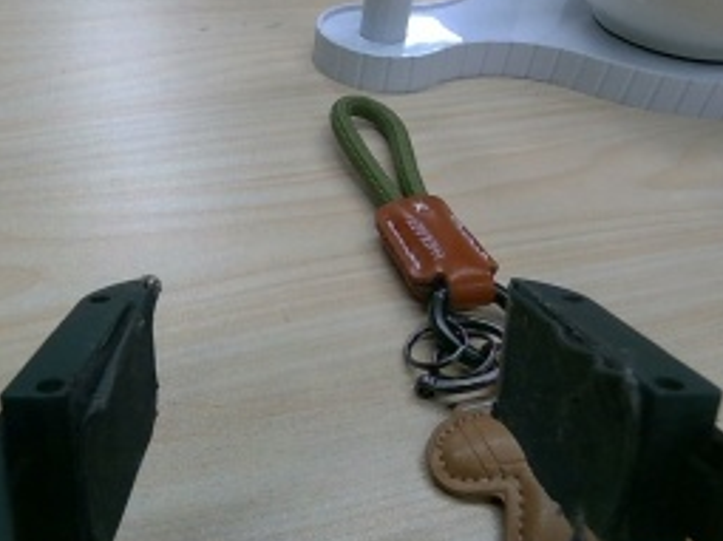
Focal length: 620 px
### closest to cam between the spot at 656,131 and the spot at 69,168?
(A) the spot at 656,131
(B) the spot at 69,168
(B) the spot at 69,168

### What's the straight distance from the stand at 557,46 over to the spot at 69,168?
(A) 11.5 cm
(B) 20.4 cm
(B) 20.4 cm

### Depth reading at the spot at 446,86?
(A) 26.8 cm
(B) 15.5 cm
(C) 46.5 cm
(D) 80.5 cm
(A) 26.8 cm

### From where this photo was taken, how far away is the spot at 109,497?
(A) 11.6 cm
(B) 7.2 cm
(B) 7.2 cm

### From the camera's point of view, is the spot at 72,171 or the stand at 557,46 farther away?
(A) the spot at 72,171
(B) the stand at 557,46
(B) the stand at 557,46

